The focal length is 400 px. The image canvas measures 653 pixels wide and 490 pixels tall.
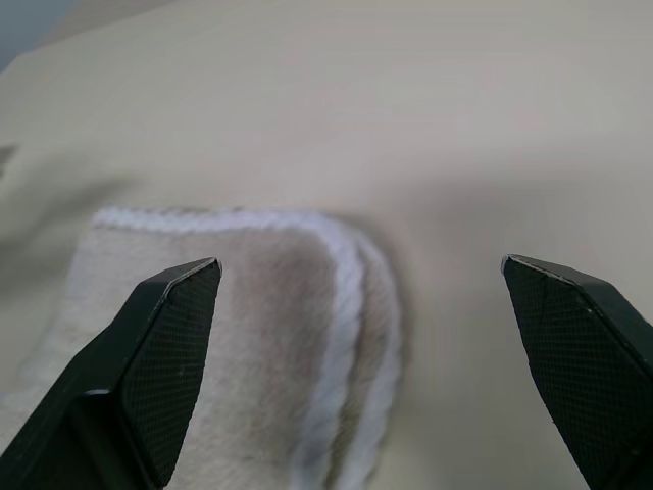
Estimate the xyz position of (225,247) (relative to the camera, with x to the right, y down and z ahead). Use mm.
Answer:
(-44, 2, 182)

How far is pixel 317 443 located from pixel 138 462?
77 mm

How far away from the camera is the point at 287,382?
14.0 centimetres

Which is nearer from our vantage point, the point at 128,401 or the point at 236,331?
the point at 128,401

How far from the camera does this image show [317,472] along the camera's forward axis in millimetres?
124

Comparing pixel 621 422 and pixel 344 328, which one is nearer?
pixel 621 422

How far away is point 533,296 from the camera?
0.087 m

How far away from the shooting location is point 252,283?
0.165 metres

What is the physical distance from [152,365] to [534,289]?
0.249 ft

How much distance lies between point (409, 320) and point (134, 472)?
0.096 metres

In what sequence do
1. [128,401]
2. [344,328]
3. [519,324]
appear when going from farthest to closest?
[344,328]
[519,324]
[128,401]

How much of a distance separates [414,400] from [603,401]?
6.6cm

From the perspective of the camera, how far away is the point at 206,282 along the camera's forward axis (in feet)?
0.305

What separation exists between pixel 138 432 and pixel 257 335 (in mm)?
93

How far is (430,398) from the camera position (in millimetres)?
122

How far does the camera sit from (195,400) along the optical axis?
0.269 feet

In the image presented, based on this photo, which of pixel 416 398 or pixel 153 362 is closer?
pixel 153 362

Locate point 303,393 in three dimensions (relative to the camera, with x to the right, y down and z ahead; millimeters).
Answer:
(-7, 51, 137)

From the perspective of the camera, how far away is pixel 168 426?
0.228 feet

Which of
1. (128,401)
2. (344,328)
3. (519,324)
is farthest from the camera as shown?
(344,328)

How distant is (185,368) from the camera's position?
0.253 feet

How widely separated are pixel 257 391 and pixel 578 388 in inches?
4.03

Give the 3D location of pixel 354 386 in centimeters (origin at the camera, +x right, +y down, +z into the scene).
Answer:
(1.0, 4.7, 13.3)
